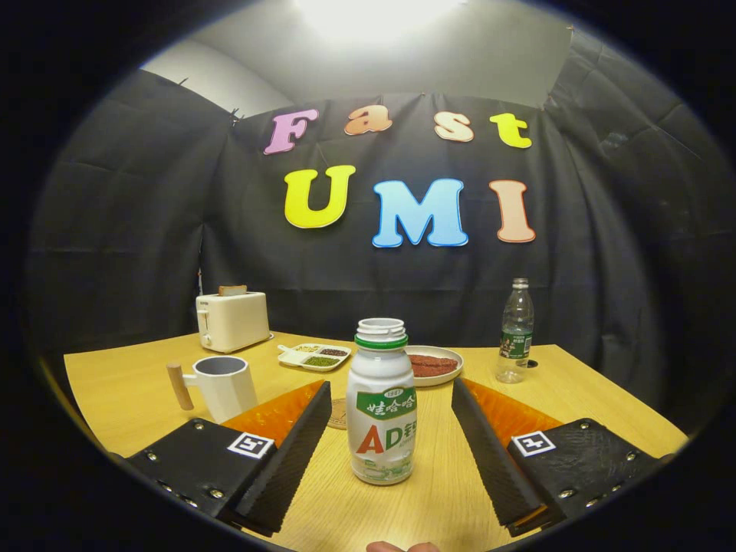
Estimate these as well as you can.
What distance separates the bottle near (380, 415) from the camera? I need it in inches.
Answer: Its depth is about 6.0 inches.
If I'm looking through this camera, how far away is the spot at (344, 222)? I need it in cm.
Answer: It's 97.2 centimeters away.
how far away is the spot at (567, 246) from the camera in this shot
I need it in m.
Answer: Maybe 0.707 meters.
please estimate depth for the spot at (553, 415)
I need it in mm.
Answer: Roughly 241 millimeters from the viewpoint.
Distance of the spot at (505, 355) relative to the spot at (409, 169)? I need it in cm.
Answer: approx 84.4 centimeters
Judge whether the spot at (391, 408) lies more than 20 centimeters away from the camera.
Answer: No
